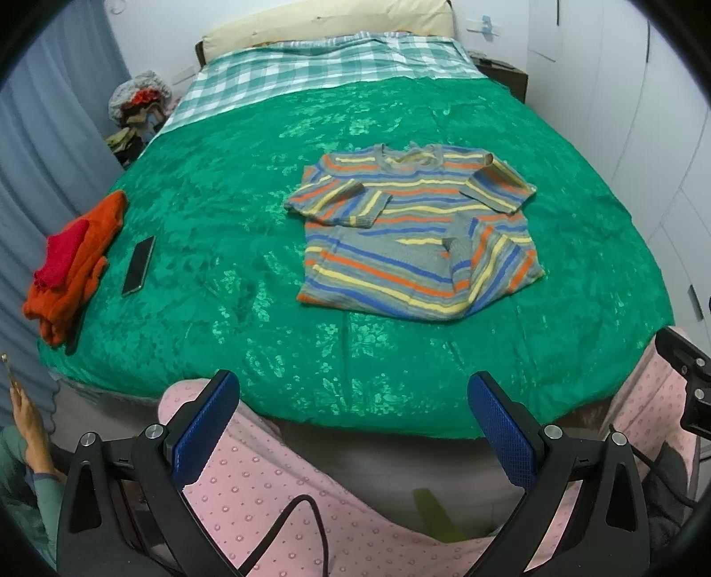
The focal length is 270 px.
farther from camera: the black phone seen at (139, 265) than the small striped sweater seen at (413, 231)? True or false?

True.

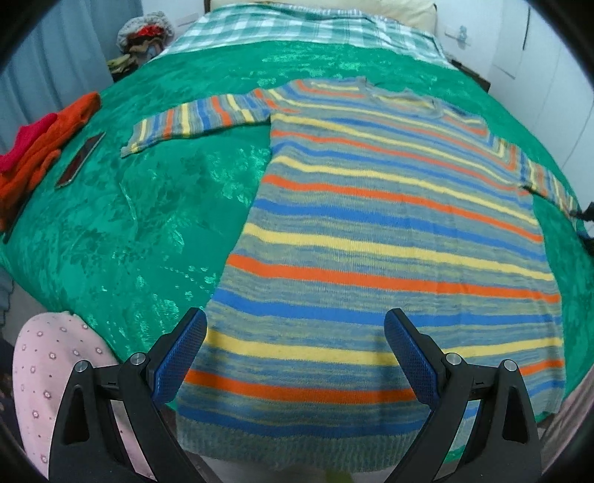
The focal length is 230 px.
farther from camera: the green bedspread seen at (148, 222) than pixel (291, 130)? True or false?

False.

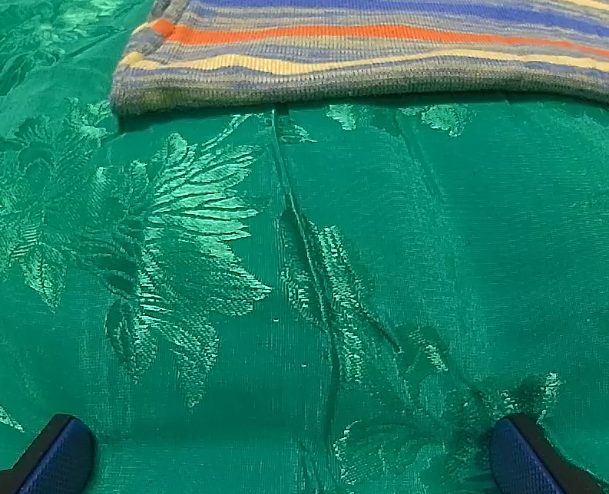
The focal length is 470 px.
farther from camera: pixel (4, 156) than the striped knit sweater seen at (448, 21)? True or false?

False.

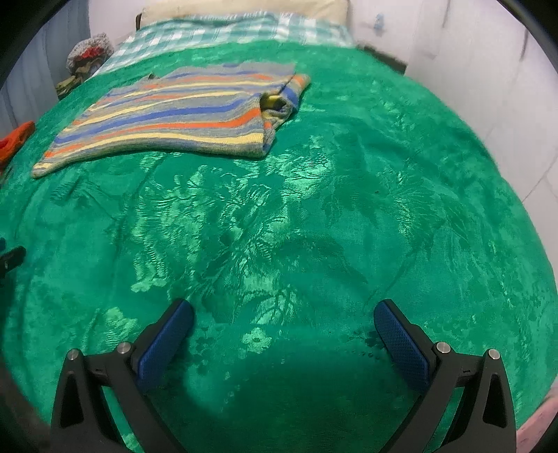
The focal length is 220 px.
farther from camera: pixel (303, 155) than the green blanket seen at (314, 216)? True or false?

True.

